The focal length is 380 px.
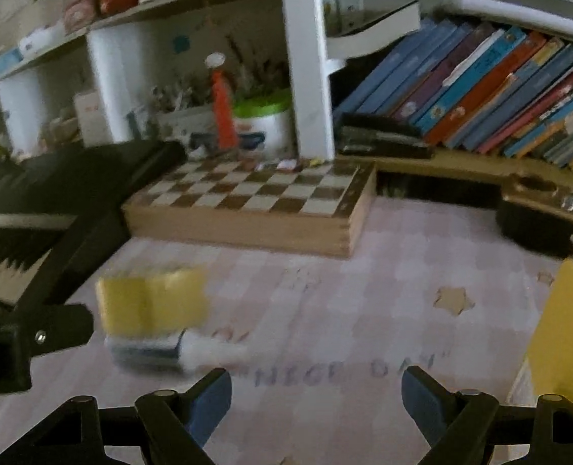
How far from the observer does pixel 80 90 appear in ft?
2.893

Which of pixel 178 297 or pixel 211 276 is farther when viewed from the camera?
pixel 211 276

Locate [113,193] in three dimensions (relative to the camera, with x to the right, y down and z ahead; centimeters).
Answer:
(-22.6, -5.6, 46.0)

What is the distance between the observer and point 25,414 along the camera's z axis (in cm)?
22.9

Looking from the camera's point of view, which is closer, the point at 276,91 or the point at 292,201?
the point at 292,201

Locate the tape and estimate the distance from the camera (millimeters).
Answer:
(152, 298), 245 millimeters

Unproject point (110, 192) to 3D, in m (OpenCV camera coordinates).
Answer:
(-0.234, -0.058, 0.465)

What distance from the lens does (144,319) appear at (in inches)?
9.73

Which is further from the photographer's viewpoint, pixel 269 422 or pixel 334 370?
pixel 334 370

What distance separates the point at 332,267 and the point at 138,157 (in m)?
0.357

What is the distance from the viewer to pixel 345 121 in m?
0.483

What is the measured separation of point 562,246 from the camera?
1.001 ft

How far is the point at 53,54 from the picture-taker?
693 mm

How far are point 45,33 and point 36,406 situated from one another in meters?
0.736

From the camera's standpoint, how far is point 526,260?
0.321 metres

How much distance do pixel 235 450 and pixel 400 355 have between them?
13.1 cm

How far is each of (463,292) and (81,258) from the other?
1.306ft

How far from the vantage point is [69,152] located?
63.9 centimetres
